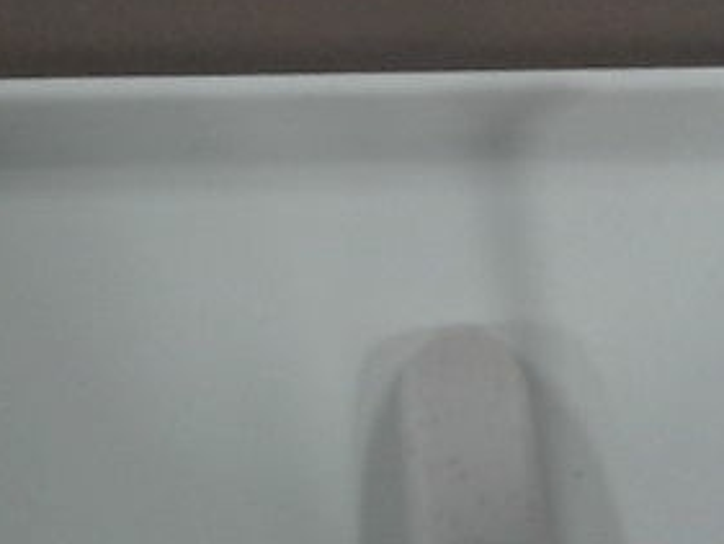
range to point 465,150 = 17.0 centimeters
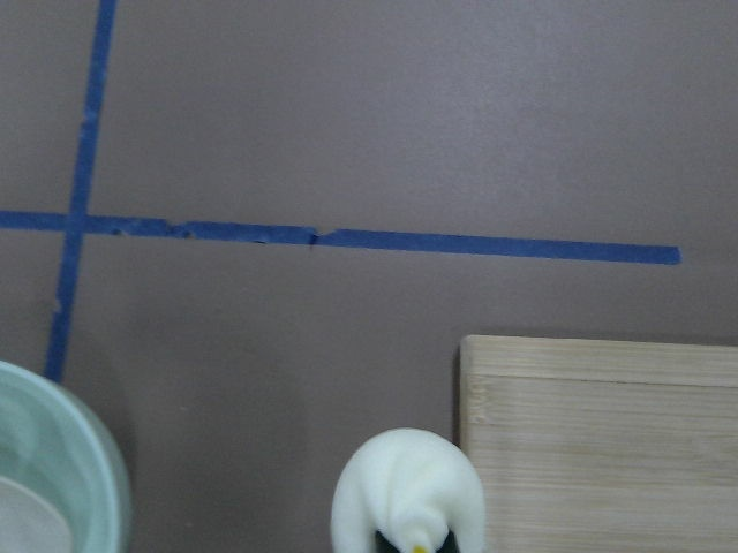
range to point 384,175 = 29.1 centimeters
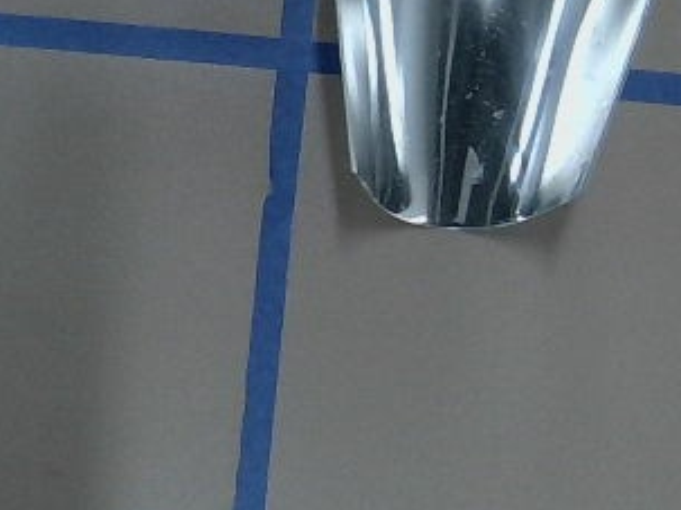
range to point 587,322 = 33.9 centimeters
